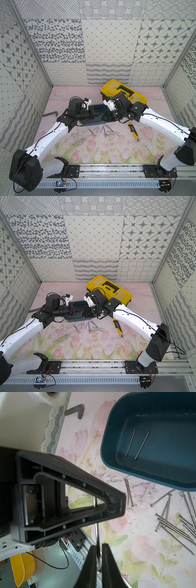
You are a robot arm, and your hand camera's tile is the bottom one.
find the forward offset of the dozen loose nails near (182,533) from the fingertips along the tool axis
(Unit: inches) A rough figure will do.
4 in

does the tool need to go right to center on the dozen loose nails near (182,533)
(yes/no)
yes

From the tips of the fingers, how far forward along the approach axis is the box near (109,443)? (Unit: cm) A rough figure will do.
27 cm

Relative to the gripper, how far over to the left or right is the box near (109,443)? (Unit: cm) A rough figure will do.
3 cm right

